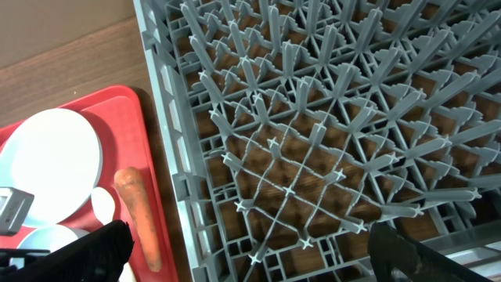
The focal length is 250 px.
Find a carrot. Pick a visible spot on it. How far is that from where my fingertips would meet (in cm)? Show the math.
Where the fingertips would meet: pixel (247, 233), depth ≈ 9.5 cm
Carrot: pixel (129, 183), depth ≈ 34.3 cm
Forward = object depth - fingertip depth = 34.3 - 9.5 = 24.8 cm
Right of the fingertips ≈ -16.0 cm
Down from the fingertips ≈ 2.4 cm
Distance = sqrt(forward^2 + right^2 + down^2) = sqrt(24.8^2 + (-16.0)^2 + 2.4^2) = 29.6 cm
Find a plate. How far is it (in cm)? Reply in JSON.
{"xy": [51, 155], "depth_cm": 41.1}
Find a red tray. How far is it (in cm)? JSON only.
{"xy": [108, 106], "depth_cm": 41.6}
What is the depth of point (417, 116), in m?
0.330
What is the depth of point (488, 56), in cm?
31.0
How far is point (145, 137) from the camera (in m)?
0.378
